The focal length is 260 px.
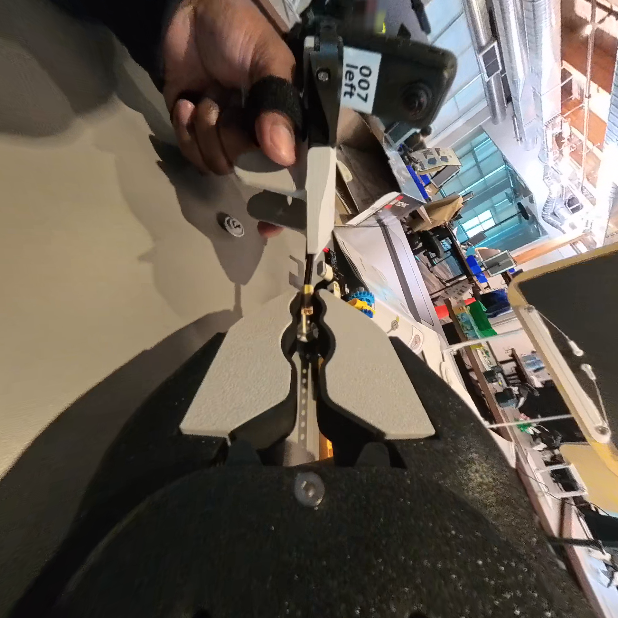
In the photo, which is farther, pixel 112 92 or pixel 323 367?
pixel 112 92

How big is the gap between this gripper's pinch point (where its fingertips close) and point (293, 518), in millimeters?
108

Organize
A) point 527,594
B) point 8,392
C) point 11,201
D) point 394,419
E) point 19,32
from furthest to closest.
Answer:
point 19,32 > point 11,201 > point 8,392 > point 394,419 > point 527,594

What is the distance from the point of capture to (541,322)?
42.9cm

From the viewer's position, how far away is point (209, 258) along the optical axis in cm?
18.6

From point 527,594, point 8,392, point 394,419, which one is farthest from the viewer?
point 8,392

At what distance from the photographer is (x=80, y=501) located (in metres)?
0.094

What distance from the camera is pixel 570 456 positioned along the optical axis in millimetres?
1270

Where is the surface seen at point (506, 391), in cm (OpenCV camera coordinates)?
(106.9, 44.4, 140.1)

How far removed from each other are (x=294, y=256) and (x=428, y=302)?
18.50 inches

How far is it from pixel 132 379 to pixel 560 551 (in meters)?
2.101

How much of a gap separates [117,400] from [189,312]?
59mm

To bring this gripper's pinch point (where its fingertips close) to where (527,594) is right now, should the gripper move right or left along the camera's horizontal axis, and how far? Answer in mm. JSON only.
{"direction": "right", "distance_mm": 33}

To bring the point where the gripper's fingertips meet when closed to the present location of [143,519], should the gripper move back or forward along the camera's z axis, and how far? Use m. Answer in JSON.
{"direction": "back", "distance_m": 0.099}

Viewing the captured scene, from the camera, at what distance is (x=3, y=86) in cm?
13.3

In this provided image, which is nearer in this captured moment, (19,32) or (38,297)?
(38,297)

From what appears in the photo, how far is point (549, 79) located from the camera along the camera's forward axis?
405.7 centimetres

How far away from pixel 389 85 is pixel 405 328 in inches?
9.07

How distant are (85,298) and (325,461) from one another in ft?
0.569

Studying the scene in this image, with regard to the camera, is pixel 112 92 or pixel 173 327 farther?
pixel 112 92

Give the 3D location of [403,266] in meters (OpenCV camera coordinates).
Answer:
(0.214, -0.097, 0.589)

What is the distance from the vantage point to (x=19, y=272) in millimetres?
108

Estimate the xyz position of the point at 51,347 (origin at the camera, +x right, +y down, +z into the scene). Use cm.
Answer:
(-10.5, 1.6, 10.6)

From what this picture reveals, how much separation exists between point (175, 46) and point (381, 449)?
0.246m

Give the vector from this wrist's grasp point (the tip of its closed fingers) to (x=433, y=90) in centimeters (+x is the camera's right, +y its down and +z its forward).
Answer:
(8.7, -14.4, 3.7)

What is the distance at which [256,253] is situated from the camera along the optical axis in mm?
228

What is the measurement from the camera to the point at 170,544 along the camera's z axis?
43 millimetres
